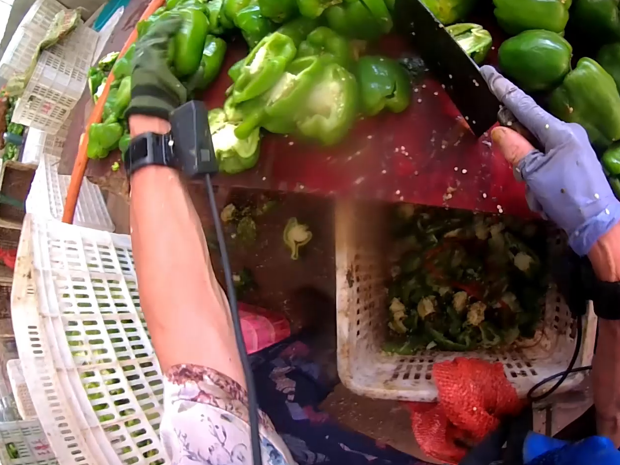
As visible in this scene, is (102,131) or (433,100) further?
(102,131)

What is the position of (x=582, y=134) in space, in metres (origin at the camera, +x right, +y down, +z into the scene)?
(0.196, -0.070, 0.147)

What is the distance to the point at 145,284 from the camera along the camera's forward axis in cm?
21.0

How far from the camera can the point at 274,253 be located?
30.60 inches

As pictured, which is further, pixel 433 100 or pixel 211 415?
pixel 433 100

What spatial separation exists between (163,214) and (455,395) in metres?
0.361

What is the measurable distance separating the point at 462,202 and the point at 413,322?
338 mm

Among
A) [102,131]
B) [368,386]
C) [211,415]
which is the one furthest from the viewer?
[102,131]

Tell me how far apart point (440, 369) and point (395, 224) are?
1.080 ft

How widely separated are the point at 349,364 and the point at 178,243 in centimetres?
27.9

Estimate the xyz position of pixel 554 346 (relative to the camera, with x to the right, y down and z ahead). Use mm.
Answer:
(385, 194, 349)

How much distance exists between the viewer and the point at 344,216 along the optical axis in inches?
15.97

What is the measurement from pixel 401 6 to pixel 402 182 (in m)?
0.218

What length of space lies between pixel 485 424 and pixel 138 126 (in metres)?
0.501

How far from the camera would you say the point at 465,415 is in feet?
0.918

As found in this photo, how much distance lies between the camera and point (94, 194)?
1.165m

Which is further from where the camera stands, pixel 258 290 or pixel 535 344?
pixel 258 290

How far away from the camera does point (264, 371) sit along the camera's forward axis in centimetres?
41.6

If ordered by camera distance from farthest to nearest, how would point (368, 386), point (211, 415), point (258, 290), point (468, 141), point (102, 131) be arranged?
point (258, 290) → point (102, 131) → point (368, 386) → point (468, 141) → point (211, 415)

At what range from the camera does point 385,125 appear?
32.0 centimetres

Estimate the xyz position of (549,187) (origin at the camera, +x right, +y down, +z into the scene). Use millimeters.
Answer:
(164, -30, 161)

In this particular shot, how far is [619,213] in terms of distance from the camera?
128 mm

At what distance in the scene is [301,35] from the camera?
12.98 inches
